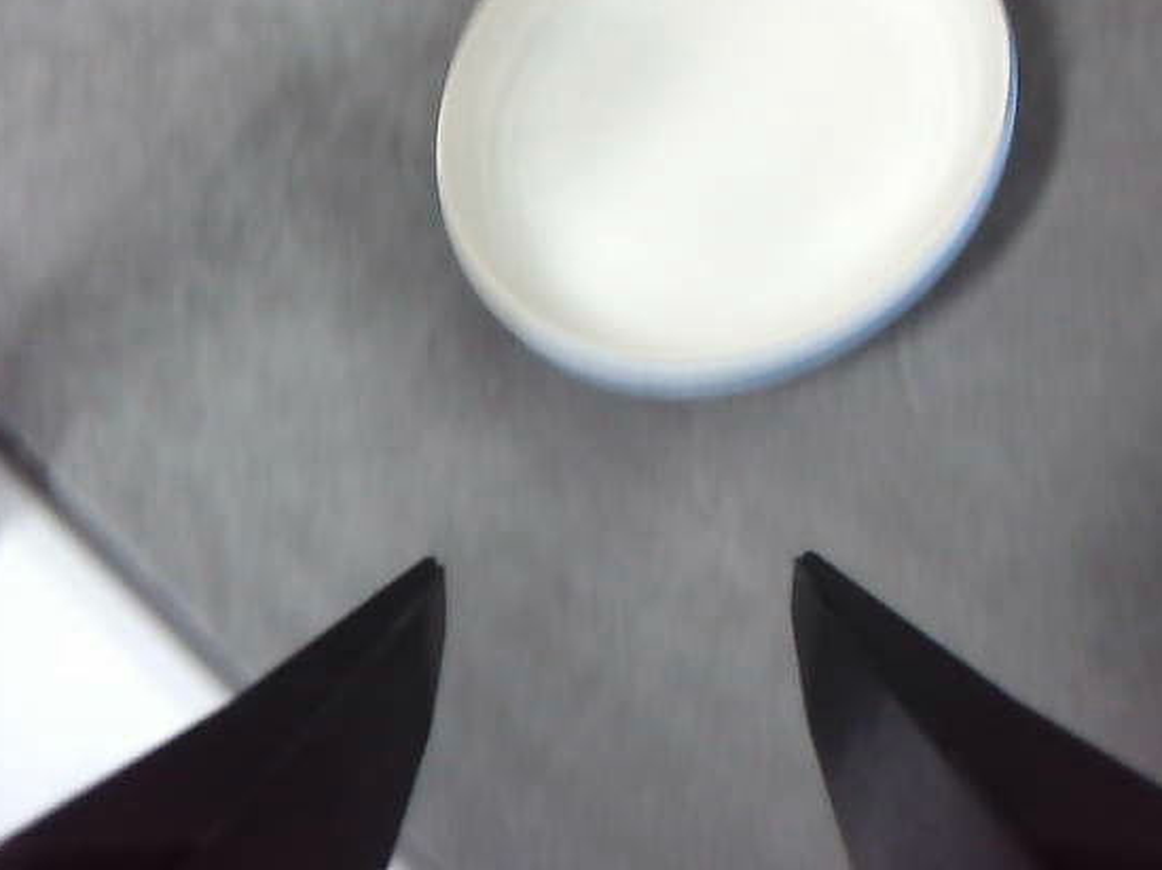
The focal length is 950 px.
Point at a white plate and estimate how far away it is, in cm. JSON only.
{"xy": [731, 96], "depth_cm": 35.8}
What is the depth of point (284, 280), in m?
0.430
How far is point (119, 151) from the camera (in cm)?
50.8
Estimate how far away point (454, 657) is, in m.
0.341
